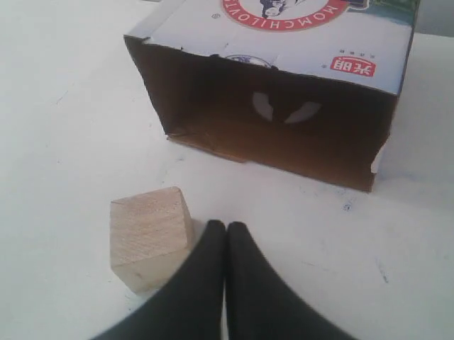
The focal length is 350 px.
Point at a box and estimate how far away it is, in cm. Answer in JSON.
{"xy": [287, 85], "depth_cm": 45.0}
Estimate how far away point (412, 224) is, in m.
0.322
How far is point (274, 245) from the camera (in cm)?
32.4
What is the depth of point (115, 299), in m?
0.311
